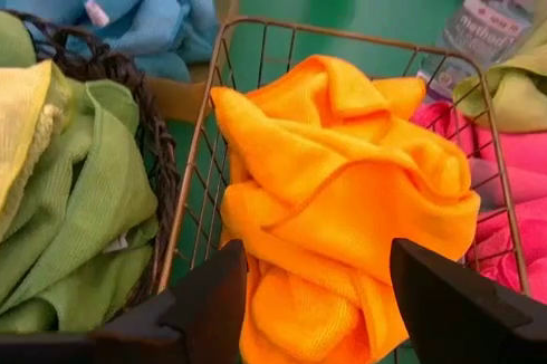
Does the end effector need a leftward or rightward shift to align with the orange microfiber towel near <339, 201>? Right.
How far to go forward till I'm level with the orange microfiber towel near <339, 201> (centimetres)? 11.2 centimeters.
